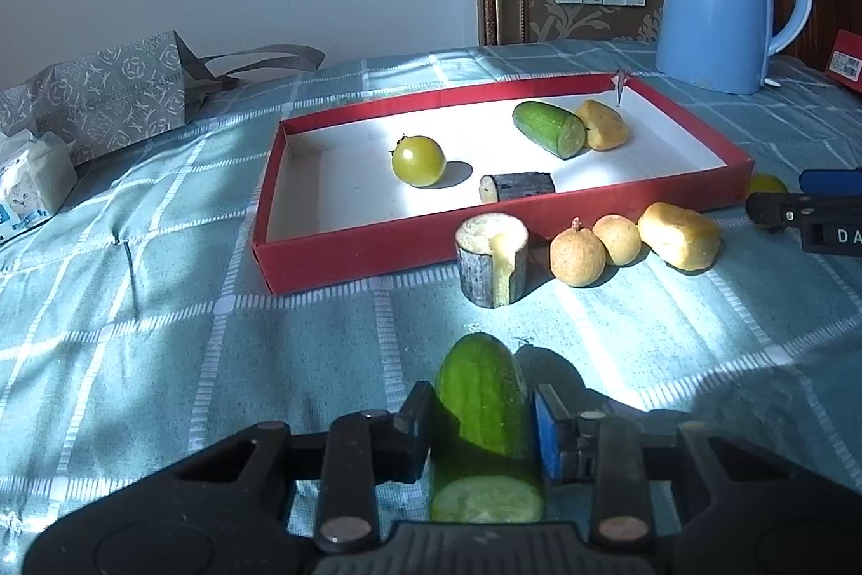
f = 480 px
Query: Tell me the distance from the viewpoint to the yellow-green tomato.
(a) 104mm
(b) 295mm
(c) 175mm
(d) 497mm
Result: (b) 295mm
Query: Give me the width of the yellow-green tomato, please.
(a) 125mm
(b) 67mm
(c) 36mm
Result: (c) 36mm
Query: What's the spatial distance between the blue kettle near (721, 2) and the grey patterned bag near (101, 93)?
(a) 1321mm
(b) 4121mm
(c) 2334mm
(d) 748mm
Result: (d) 748mm
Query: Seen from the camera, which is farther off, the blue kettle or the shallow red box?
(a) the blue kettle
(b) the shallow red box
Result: (a) the blue kettle
